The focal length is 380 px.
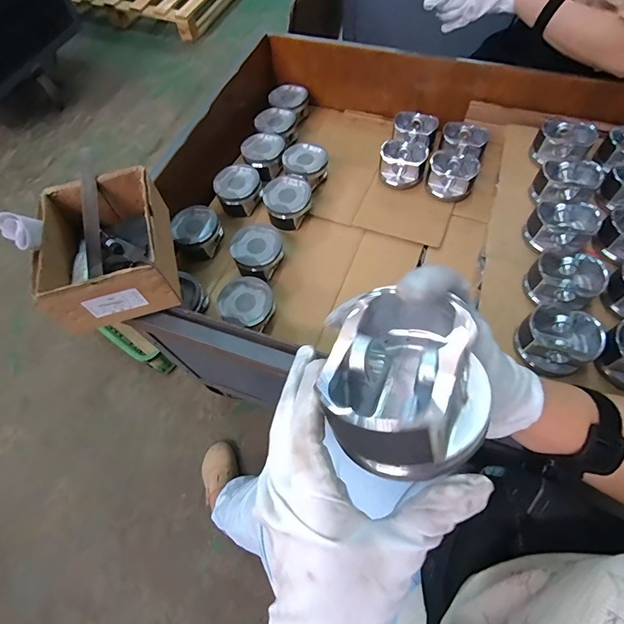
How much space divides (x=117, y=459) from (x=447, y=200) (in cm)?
107.9

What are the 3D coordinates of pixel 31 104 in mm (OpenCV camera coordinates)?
(-1257, -930, 1720)

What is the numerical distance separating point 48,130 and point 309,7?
1.170 metres

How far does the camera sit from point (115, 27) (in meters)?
2.206

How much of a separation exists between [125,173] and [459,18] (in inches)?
27.91

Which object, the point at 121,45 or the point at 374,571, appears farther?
the point at 121,45

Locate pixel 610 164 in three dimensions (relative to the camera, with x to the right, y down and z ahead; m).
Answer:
(0.539, -0.266, 0.694)

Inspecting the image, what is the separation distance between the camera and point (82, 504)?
1.008 metres

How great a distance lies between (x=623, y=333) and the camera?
0.534 meters

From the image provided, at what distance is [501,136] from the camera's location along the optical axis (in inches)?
32.66

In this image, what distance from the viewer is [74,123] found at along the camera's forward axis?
1579 millimetres

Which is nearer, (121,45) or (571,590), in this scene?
(571,590)

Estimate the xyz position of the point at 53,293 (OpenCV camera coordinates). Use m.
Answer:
(-0.300, -0.021, 0.446)

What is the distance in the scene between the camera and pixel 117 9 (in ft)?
6.956

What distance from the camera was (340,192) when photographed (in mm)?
783

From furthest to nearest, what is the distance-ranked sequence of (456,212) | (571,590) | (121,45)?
(121,45), (456,212), (571,590)

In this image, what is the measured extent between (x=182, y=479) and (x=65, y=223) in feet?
2.537

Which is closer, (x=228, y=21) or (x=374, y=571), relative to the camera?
(x=374, y=571)

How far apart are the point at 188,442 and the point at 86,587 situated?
38.1 centimetres

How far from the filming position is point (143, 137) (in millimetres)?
1629

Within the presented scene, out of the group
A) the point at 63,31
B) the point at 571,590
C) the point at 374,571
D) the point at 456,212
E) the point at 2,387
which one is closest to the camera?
the point at 374,571

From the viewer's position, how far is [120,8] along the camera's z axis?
2.119 m

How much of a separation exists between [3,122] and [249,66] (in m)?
1.542
